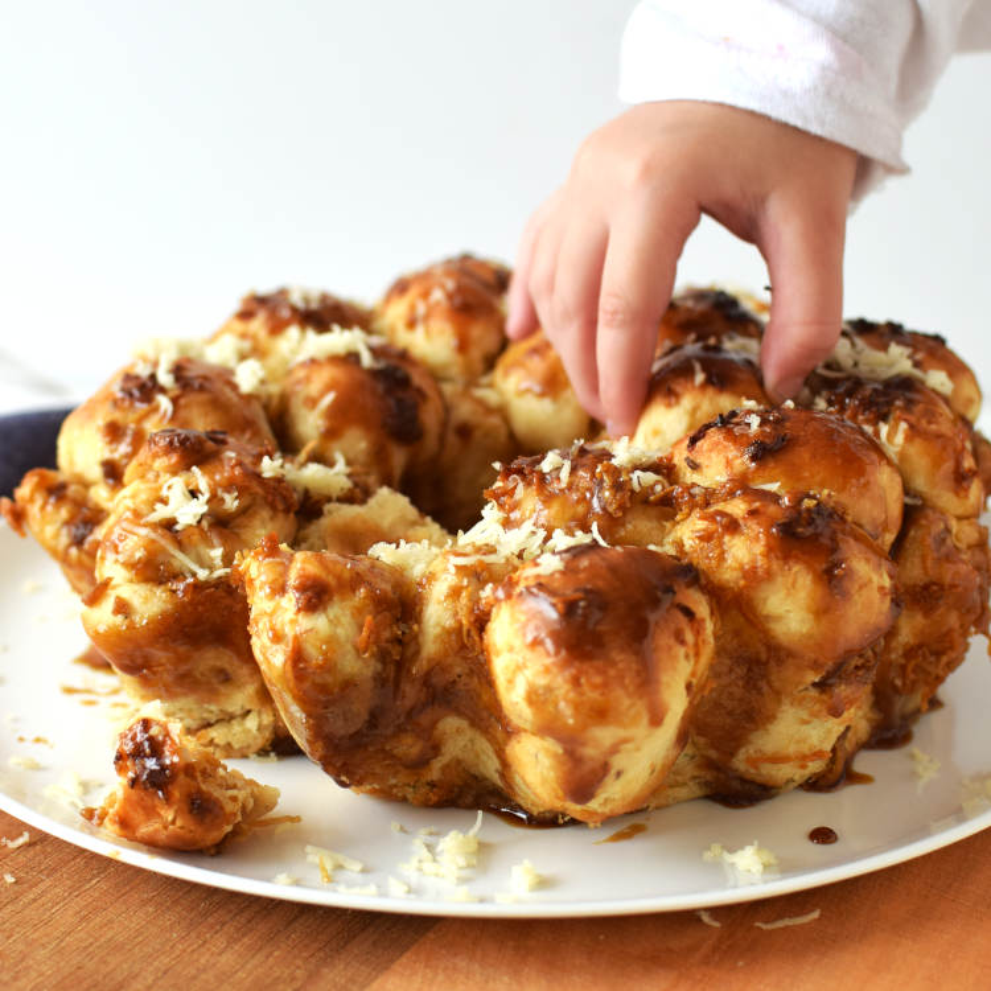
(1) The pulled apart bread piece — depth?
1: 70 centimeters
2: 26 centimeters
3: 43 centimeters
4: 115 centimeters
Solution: 3: 43 centimeters
